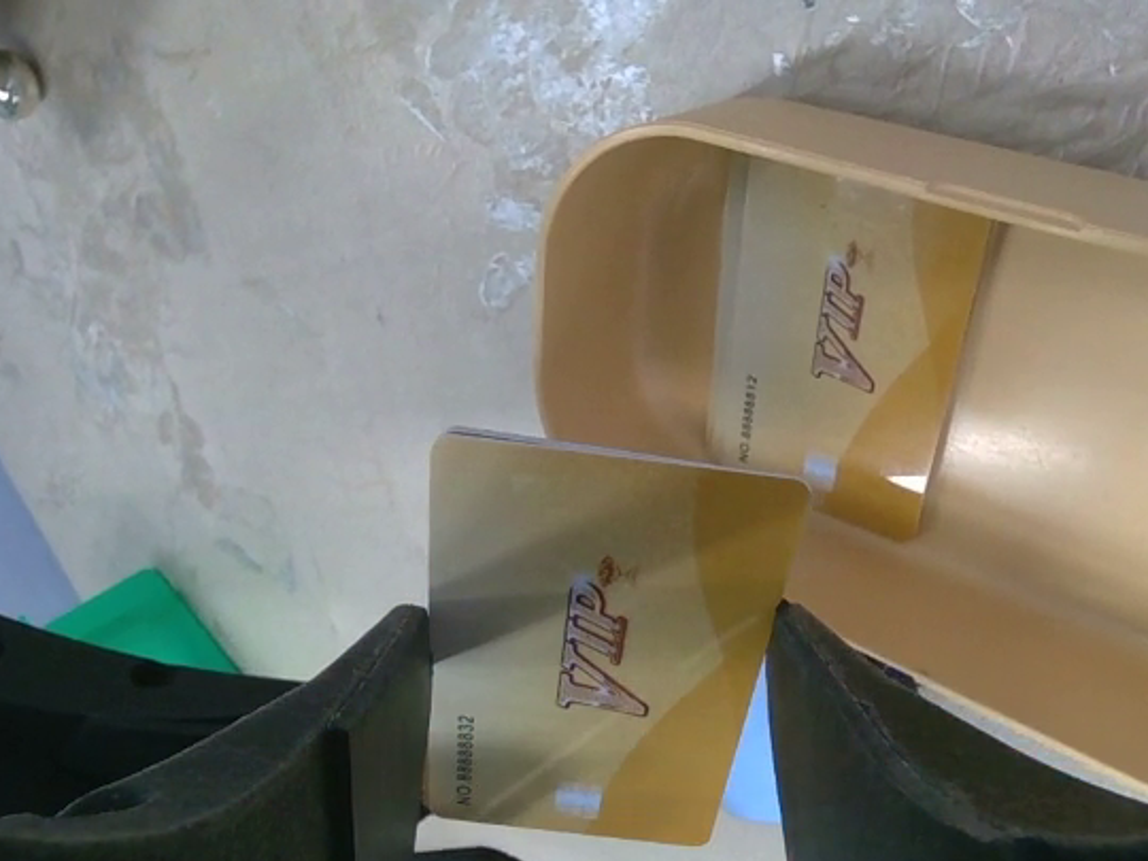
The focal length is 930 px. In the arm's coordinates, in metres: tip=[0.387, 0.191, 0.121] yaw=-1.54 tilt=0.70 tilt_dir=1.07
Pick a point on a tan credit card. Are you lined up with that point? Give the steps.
Tan credit card: pixel (611, 553)
Spot straight below the gripper: (602, 619)
Gap right in the picture ≈ 0.006 m
Gap up in the picture ≈ 0.017 m
Picture right, in the arm's axes = (cos(yaw), sin(yaw)) = (cos(-1.54), sin(-1.54)) = (0.031, -1.000)
Picture up, in the arm's axes = (-sin(yaw), cos(yaw)) = (1.000, 0.031)
Move = gap right × picture right + gap up × picture up = 0.006 × (0.031, -1.000) + 0.017 × (1.000, 0.031) = (0.017, -0.005) m
Goal = tip + move = (0.387, 0.191) + (0.017, -0.005) = (0.404, 0.186) m
Length of the move = √(0.017² + (-0.005)²) = 0.018 m
Lined up (within 0.02 m)? 0.018 < 0.02, so yes
